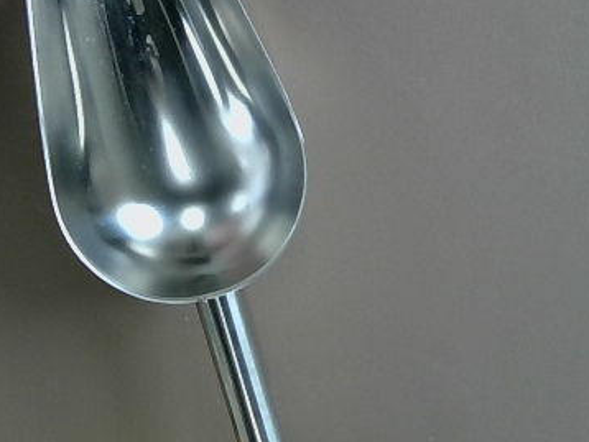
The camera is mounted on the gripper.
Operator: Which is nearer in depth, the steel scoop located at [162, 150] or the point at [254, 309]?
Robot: the steel scoop located at [162, 150]
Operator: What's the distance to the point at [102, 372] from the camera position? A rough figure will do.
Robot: roughly 352 millimeters
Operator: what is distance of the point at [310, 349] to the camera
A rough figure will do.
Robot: roughly 363 millimeters
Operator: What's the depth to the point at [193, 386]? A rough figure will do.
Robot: roughly 362 millimeters
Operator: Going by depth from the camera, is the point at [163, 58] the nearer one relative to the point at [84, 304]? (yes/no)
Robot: yes
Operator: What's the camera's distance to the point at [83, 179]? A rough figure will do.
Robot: roughly 286 millimeters
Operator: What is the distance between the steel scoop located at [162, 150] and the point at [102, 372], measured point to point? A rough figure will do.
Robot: roughly 118 millimeters
